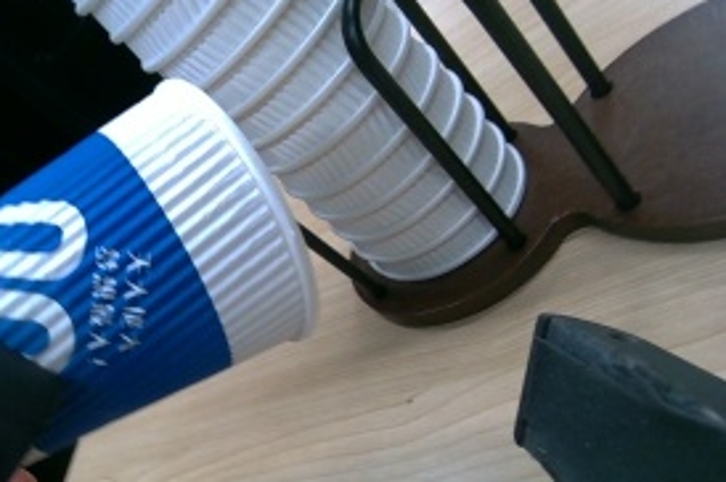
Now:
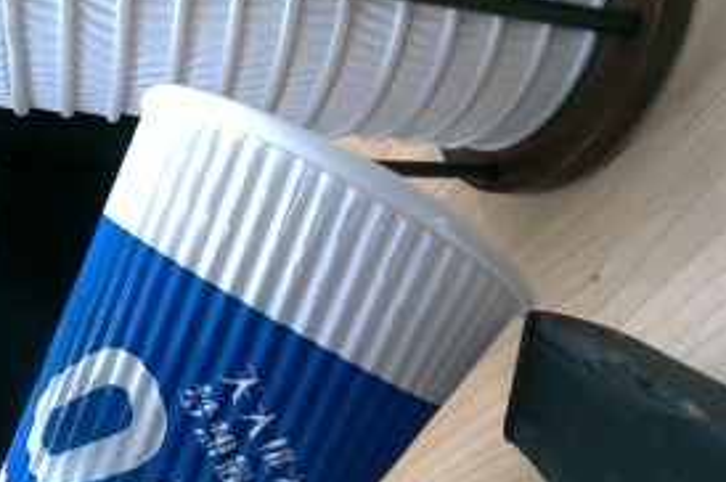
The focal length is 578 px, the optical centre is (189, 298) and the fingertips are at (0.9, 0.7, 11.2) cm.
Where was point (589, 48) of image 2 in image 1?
[488, 241]
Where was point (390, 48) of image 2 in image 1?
[375, 157]
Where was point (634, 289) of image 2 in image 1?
[431, 420]
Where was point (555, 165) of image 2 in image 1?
[424, 309]
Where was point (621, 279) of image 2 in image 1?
[426, 409]
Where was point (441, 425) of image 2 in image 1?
[237, 468]
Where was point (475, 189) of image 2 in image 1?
[360, 299]
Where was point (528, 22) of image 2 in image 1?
[466, 198]
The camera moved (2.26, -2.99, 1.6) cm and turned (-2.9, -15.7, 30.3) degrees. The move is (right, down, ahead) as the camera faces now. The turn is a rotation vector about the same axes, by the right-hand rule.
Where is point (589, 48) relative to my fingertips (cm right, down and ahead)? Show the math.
In image 1: (488, 241)
Lens distortion: small
Without the rotation = (488, 241) rotated by (2.9, 15.7, -30.3) degrees = (626, -23)
Disparity in y = -23 − 48 = -71 px
Pixels from centre = -23 − 298 = -321 px
Depth = (focal length × move down − pixels from centre × move ahead) / disparity = (578 × (-2.99) − (-321) × 1.6) / (-71) = (-1728.22 − (-513.6)) / (-71) = -1214.62 / (-71) = 17.1 cm
Right of the camera ≈ 12.0 cm
Down from the camera ≈ -7.5 cm
From the fingertips = (right, down, depth) − fingertips = (12.0, -7.5, 17.1) − (0.9, 0.7, 11.2) = (11.1, -8.2, 5.9) cm
Between the fingers? no
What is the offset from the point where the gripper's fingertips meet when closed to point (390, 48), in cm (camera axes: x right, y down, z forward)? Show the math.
In image 1: (375, 157)
Lens distortion: small
Without the rotation = (375, 157) rotated by (2.9, 15.7, -30.3) degrees = (444, -21)
Disparity in y = -21 − 48 = -69 px
Pixels from centre = -21 − 298 = -319 px
Depth = (focal length × move down − pixels from centre × move ahead) / disparity = (578 × (-2.99) − (-319) × 1.6) / (-69) = (-1728.22 − (-510.4)) / (-69) = -1217.82 / (-69) = 17.6 cm
Right of the camera = (x − centre x) × depth / focal length = (390 − 189) × 17.6 / 578 = 6.1 cm
Down from the camera = (y − centre y) × depth / focal length = (48 − 298) × 17.6 / 578 = -7.6 cm
From the fingertips = (right, down, depth) − fingertips = (6.1, -7.6, 17.6) − (0.9, 0.7, 11.2) = (5.2, -8.3, 6.4) cm
Between the fingers? no
